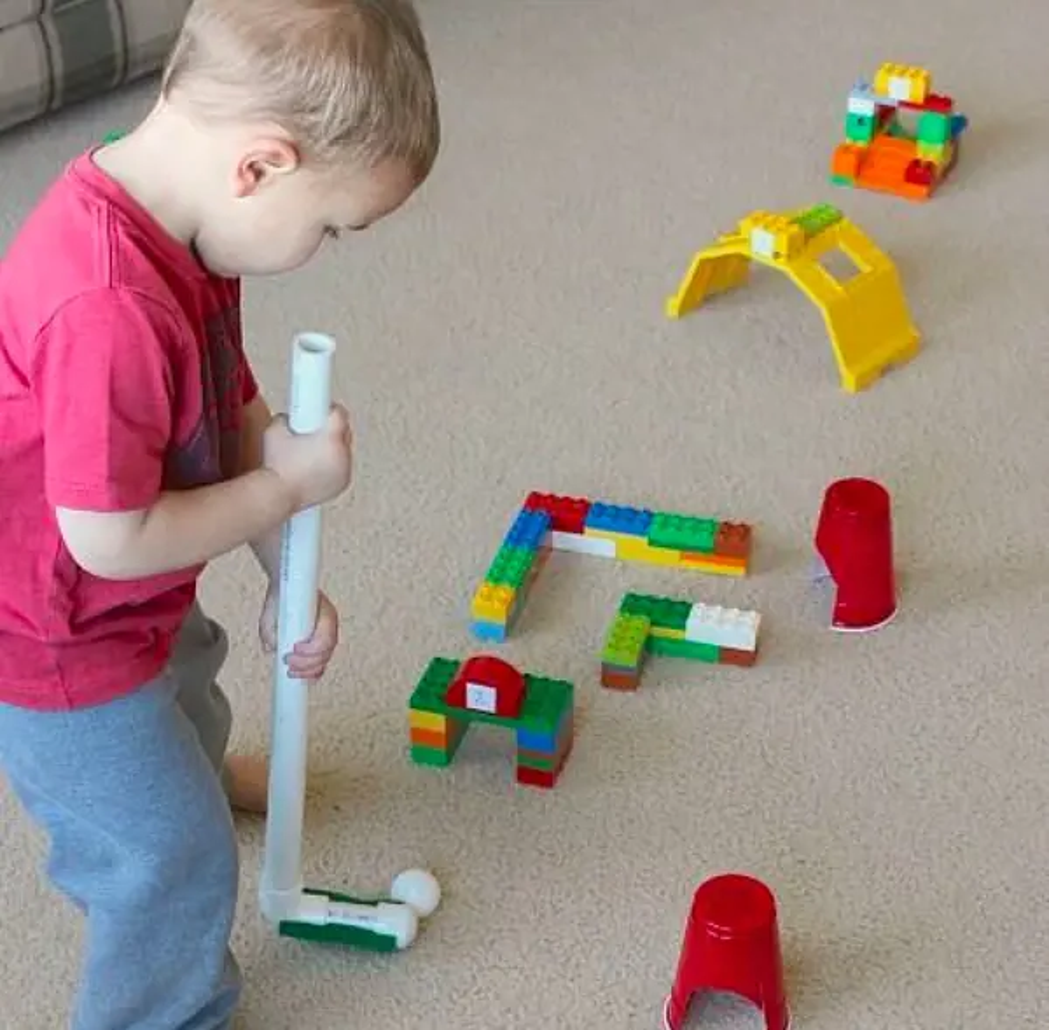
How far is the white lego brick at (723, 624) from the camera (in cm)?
155.7
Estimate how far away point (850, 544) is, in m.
1.582
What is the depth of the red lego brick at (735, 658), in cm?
156.8
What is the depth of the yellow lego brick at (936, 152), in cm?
223.6
